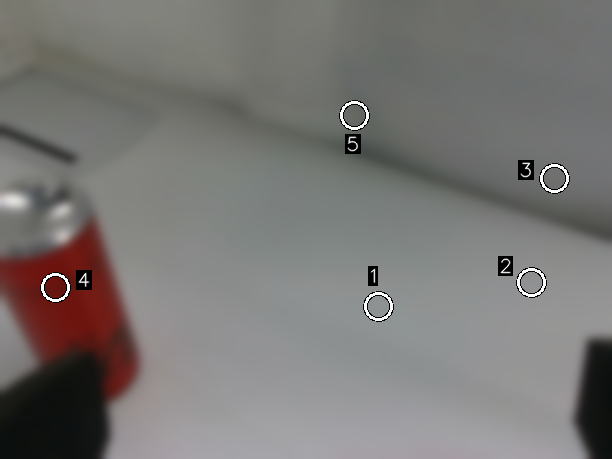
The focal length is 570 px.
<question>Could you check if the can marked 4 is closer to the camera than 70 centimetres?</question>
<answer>yep</answer>
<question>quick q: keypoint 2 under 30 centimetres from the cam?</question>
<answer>nope</answer>
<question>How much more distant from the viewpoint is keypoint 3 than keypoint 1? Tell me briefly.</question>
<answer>Taking keypoint 1 as the reference, keypoint 3 is farther away by 6.7 centimetres.</answer>
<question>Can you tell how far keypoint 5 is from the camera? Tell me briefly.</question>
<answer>From where the picture was taken, keypoint 5 is about 56.9 centimetres away.</answer>
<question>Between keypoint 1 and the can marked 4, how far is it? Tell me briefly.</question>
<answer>Between the can marked 4 and keypoint 1, the distance is 24.0 centimetres.</answer>
